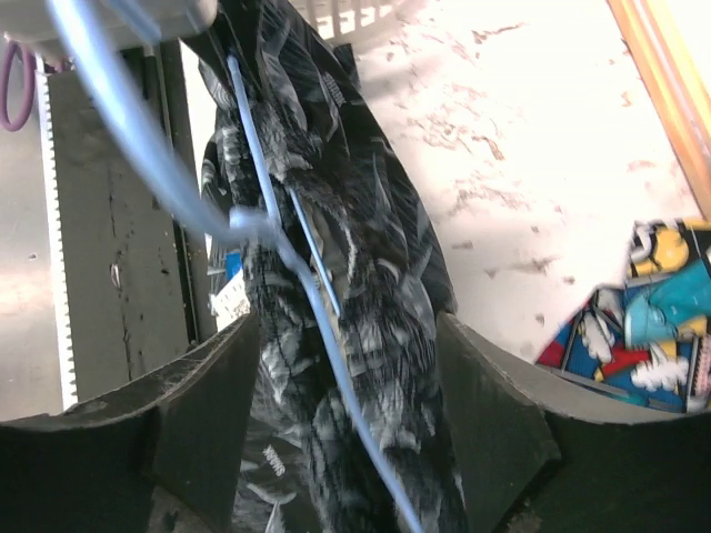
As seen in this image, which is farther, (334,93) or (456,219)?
(456,219)

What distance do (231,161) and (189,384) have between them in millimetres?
172

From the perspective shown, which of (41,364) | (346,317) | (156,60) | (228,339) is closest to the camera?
(228,339)

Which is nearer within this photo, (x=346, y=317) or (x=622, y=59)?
(x=346, y=317)

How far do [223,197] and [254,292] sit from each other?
0.171 m

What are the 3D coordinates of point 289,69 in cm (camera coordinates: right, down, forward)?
(-4.1, -12.7, 27.7)

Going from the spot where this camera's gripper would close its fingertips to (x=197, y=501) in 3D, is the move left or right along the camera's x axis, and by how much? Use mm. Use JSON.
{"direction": "left", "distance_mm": 31}

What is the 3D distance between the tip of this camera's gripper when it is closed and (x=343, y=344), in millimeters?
88

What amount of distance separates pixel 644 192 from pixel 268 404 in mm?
399

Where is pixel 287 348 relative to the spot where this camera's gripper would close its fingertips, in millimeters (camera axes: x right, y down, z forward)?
(-36, 25, 97)

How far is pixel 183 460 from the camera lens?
3.25 inches

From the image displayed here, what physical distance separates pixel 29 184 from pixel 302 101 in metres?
0.347

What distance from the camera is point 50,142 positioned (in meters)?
0.449

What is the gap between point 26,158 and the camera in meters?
0.450

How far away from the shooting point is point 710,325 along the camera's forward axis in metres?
0.356

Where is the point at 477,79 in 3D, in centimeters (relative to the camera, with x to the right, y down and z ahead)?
(12.6, -19.2, 44.0)

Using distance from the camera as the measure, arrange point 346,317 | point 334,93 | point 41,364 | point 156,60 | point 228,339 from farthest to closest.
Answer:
point 156,60 > point 41,364 > point 334,93 > point 346,317 > point 228,339

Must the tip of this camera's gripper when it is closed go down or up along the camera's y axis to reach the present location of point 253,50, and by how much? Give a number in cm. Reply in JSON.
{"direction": "up", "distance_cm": 11.8}

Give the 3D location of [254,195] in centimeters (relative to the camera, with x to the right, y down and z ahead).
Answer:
(-5.5, -4.0, 24.4)

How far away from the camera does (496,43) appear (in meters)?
0.445

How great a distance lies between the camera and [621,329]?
382 mm

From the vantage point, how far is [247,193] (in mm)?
242

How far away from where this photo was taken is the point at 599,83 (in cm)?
43.3

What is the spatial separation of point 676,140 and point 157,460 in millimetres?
508

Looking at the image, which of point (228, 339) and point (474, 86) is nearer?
point (228, 339)

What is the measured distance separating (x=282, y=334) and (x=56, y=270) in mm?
314

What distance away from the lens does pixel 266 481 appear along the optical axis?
359 millimetres
